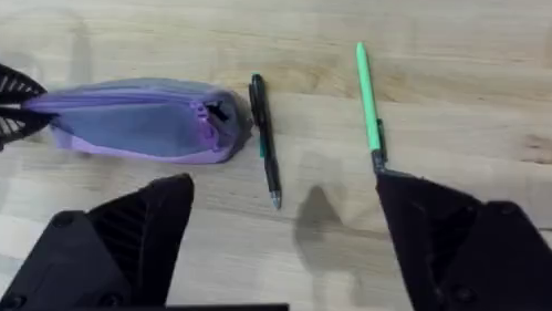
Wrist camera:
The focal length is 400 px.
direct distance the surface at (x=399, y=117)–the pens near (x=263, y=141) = 0.14m
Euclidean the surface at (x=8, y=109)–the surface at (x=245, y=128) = 0.23m
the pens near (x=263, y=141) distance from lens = 0.42m
